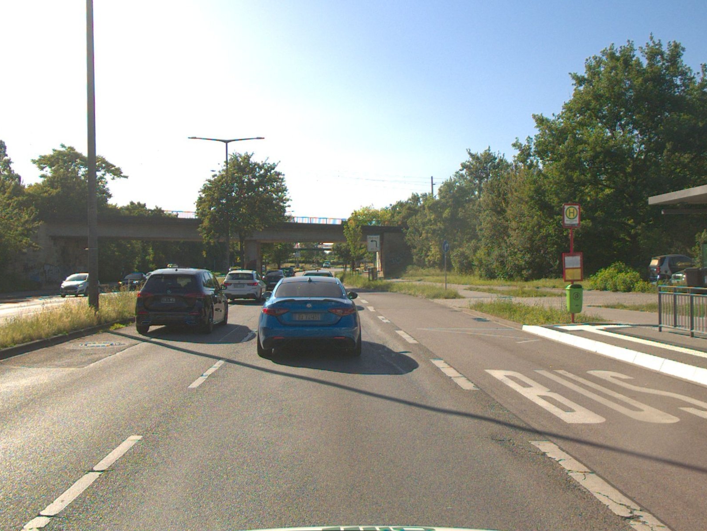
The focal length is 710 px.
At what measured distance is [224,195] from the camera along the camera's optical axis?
59118 millimetres

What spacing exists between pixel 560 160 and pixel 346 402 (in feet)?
121

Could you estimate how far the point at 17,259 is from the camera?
195ft

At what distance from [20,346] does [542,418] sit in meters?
9.95

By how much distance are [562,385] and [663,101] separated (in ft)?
112

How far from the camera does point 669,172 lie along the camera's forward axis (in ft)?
122

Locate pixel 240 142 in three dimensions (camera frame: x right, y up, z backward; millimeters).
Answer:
(-9668, 9970, -60529)

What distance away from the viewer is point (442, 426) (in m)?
7.29

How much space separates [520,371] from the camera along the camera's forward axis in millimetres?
11413

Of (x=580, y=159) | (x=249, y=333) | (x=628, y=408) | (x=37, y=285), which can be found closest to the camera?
(x=628, y=408)

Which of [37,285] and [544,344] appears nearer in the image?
[544,344]

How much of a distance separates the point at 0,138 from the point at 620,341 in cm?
7270

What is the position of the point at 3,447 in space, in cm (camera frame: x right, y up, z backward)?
(-309, -153, -626)

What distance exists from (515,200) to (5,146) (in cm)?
5480

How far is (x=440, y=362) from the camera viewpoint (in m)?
12.3

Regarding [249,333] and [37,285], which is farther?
[37,285]

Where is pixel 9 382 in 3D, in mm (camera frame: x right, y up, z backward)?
(-4821, -1568, -9923)

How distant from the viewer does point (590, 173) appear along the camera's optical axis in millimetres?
39350

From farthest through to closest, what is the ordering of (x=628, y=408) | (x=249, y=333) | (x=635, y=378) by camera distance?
(x=249, y=333) → (x=635, y=378) → (x=628, y=408)

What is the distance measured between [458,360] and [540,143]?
33.0 m

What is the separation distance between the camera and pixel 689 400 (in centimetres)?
897

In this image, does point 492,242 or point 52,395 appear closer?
point 52,395

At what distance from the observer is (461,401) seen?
8646mm
